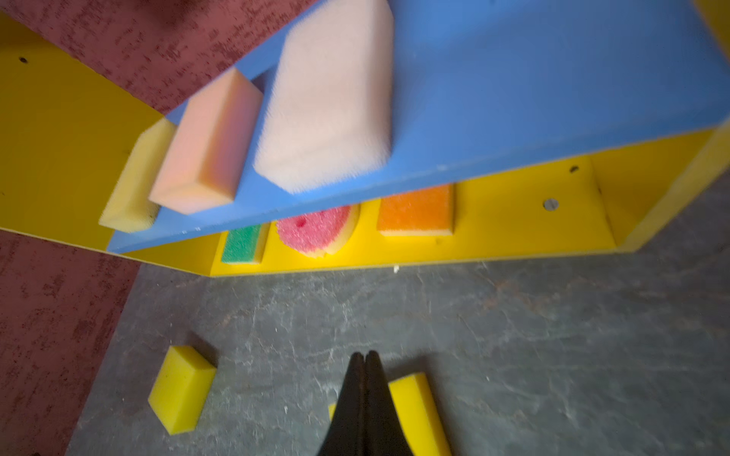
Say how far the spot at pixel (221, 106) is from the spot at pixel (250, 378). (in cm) 28.7
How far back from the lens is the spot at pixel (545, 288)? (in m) 0.192
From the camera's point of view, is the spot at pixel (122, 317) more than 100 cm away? no
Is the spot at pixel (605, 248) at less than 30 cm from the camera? yes
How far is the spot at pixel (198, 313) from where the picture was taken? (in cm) 41.5
